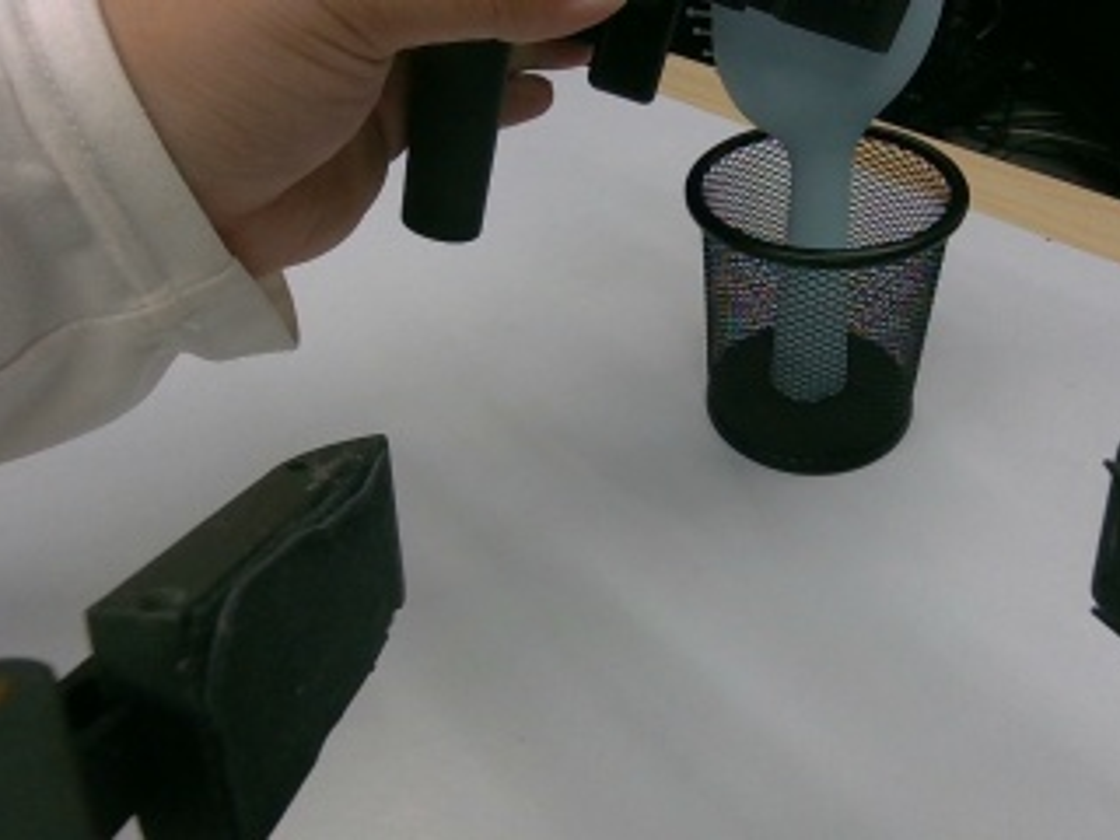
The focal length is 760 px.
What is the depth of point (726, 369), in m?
0.27
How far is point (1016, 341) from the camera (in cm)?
33.3
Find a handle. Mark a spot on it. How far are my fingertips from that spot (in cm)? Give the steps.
Where the fingertips would meet: at (737, 463), depth ≈ 11.2 cm
Handle: at (460, 71), depth ≈ 19.3 cm
Forward = object depth - fingertip depth = 19.3 - 11.2 = 8.1 cm
Right of the fingertips ≈ -6.4 cm
Down from the fingertips ≈ -9.5 cm
Distance = √(forward² + right² + down²) = √(8.1² + (-6.4)² + (-9.5)²) = 14.0 cm
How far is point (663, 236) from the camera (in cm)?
40.8
